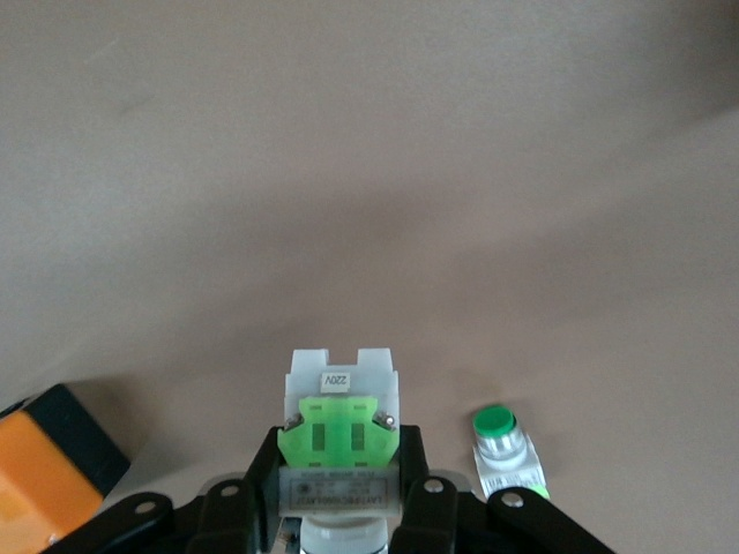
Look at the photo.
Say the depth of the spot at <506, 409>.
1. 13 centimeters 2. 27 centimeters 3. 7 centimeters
2
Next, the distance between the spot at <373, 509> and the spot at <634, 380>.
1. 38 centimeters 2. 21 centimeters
2
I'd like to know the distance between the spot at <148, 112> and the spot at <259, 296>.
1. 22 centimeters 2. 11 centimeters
2
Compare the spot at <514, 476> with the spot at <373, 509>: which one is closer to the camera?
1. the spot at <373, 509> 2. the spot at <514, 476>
1
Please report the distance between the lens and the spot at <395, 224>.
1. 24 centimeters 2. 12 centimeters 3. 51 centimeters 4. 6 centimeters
1
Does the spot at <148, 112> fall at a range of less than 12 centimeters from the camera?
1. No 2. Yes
1
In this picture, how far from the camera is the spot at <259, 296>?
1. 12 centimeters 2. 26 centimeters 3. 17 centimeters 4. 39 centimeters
2
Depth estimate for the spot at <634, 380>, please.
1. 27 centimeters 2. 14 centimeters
1
